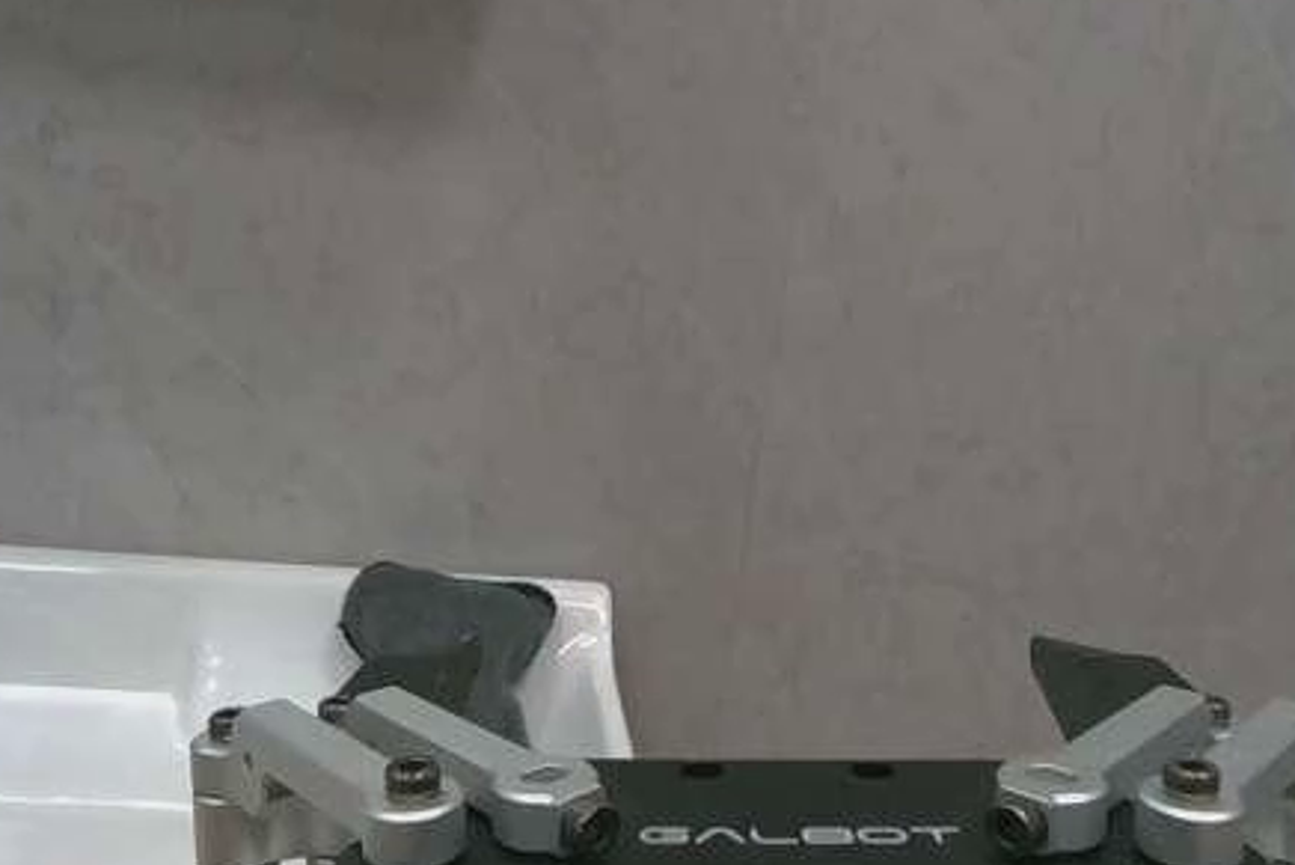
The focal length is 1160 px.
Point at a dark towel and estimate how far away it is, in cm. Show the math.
Pixel: (435, 613)
Edge pixels: (343, 620), (528, 664)
Apparent span = sqrt((528 - 343)^2 + (664 - 620)^2) = 190 px
True span: about 10.0 cm
Distance from the camera = focal length * true span / apparent span = 1160 * 10.0 / 190 = 61.1 cm
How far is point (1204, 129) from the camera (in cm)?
69.0
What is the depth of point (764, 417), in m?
0.681
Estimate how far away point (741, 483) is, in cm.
68.8
